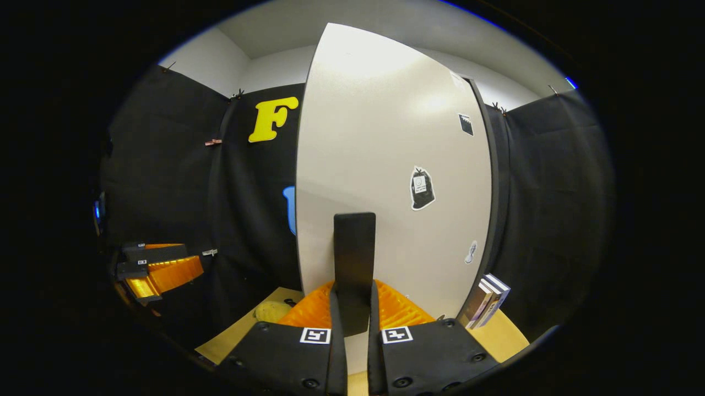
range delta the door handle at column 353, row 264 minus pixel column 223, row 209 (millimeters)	-635
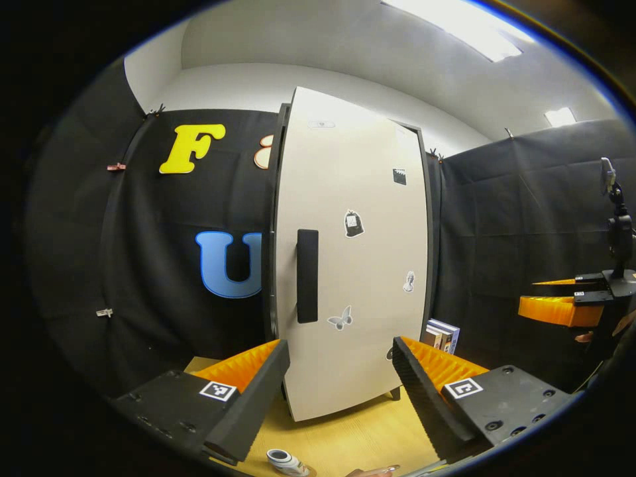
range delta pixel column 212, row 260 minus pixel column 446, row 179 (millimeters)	-602
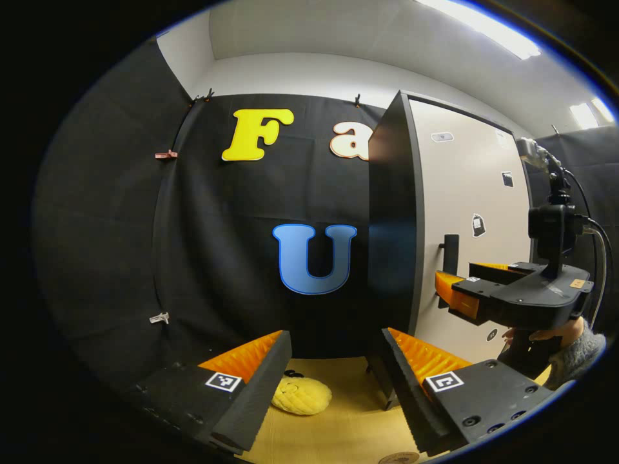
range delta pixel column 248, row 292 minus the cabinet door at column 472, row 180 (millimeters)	437
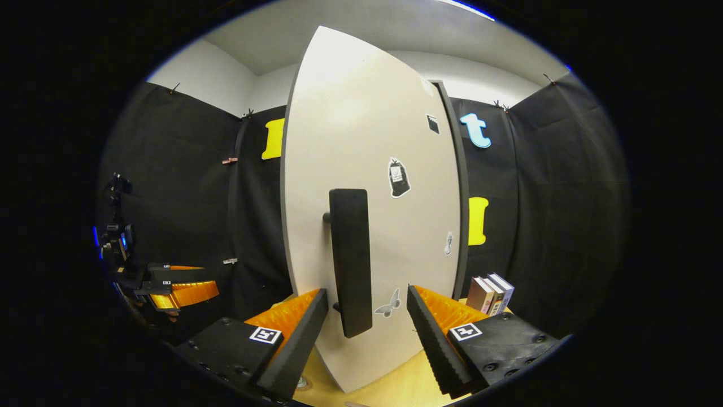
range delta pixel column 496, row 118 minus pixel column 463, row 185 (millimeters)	462
